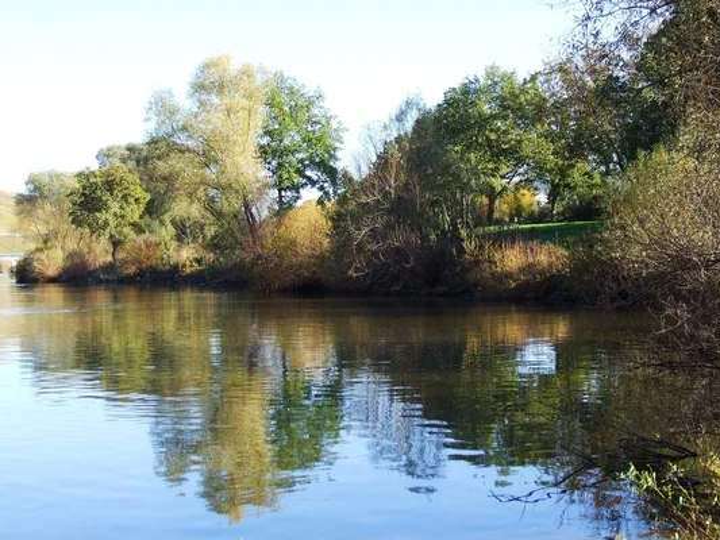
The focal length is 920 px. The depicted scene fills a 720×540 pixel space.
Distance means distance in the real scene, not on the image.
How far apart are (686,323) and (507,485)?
9.75 ft

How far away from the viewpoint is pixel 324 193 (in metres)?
72.2

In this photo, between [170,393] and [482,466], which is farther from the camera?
[170,393]

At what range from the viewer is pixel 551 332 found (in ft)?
94.5

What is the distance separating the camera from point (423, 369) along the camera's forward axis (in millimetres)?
21356

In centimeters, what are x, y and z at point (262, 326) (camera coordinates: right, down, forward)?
(-365, 210, 3446)

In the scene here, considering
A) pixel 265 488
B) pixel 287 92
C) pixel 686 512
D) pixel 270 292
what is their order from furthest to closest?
pixel 287 92
pixel 270 292
pixel 265 488
pixel 686 512

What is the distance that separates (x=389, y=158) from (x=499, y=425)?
35109 millimetres

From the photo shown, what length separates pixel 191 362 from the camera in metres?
23.7

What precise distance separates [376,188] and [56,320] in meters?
18.4

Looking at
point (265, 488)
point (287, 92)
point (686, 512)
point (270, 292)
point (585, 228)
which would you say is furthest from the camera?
point (287, 92)

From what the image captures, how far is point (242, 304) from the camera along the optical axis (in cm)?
4825

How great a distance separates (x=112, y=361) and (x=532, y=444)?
1441 cm

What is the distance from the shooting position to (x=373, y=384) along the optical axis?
63.5ft

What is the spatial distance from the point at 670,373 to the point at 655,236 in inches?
72.2

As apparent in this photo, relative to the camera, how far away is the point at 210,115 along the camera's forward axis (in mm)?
66408

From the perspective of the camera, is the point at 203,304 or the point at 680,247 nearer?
the point at 680,247

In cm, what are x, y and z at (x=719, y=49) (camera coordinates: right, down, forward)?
(380, -233, 964)

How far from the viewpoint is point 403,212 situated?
1943 inches

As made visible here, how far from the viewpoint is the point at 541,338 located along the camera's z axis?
27286 mm

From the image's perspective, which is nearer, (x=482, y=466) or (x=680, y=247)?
(x=680, y=247)

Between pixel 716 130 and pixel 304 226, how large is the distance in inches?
1938

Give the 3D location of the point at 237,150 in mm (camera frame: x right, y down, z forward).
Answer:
(-8802, -8563, 65817)
